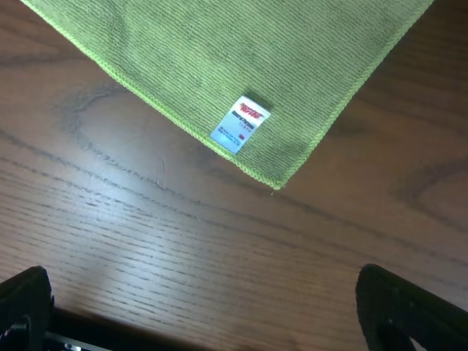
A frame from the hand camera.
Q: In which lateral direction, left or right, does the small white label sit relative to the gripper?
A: Right.
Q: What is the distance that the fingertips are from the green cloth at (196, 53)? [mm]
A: 153 mm.
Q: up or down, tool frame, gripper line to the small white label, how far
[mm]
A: Up by 20 mm.
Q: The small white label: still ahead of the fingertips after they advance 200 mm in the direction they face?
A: No.
